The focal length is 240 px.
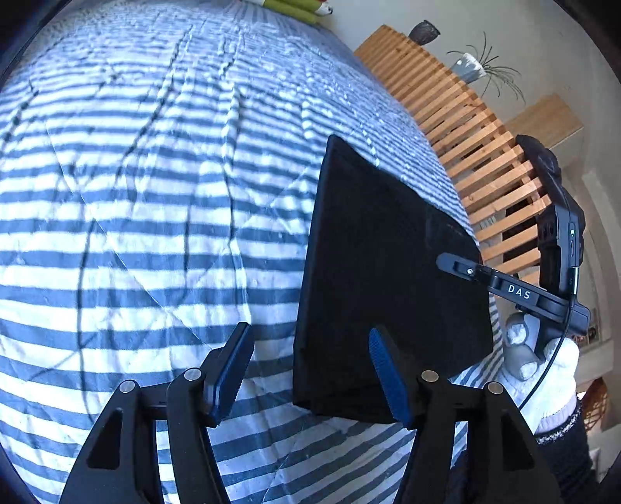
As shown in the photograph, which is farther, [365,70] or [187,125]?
[365,70]

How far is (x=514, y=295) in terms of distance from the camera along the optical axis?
0.471 ft

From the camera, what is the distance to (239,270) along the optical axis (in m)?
0.142

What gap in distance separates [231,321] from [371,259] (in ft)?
0.419

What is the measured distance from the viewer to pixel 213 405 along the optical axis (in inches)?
2.41

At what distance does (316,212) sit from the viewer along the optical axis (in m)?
0.187

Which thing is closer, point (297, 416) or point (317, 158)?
point (297, 416)

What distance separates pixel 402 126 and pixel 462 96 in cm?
33.6

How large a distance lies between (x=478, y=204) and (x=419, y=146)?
0.238 meters

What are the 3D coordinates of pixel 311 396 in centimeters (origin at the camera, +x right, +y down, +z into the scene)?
(0.0, 8.2, 13.2)

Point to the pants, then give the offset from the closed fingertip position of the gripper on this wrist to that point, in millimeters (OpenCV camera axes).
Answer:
(388, 264), offset (71, -35, 85)

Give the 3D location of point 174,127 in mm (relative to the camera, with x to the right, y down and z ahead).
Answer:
(-110, -110, 146)

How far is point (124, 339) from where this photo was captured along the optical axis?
8.9 centimetres

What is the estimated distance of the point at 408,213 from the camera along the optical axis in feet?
0.888

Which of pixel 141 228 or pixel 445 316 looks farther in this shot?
pixel 445 316

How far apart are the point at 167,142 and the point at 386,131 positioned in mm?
424

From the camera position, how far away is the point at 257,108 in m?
0.211

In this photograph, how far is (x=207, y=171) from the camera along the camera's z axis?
152 mm
